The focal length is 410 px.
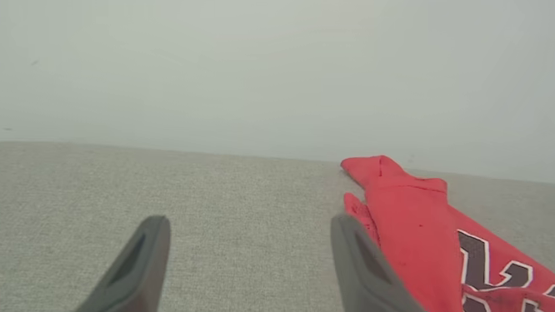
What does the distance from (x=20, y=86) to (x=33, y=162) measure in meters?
0.243

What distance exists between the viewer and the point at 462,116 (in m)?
0.643

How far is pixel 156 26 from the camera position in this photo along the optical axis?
564mm

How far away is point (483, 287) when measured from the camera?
0.278 m

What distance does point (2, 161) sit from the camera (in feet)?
1.353

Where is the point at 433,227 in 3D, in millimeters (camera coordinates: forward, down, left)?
(322, 57, -123)

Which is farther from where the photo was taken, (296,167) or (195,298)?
(296,167)

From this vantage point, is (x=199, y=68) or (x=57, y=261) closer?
(x=57, y=261)

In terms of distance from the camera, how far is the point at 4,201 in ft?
1.119

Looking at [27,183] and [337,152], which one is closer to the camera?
[27,183]

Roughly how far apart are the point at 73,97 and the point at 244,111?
0.253 metres

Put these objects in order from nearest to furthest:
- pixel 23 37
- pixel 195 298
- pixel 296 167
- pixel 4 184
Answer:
1. pixel 195 298
2. pixel 4 184
3. pixel 296 167
4. pixel 23 37

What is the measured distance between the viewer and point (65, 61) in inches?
22.91

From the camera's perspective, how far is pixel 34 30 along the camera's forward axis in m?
0.561

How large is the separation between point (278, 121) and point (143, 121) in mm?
205

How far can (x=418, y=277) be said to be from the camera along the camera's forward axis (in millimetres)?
275

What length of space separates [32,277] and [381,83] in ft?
1.665

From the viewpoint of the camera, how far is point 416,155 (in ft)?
2.194

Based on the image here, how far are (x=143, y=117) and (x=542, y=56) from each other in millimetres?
590

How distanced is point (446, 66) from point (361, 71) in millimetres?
123

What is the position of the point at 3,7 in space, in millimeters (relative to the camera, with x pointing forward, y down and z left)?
(546, -200, 365)

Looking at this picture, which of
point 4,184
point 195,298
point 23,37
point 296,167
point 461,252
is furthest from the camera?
point 23,37

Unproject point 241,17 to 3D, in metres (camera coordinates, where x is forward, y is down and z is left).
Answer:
(0.564, -0.184, 0.049)
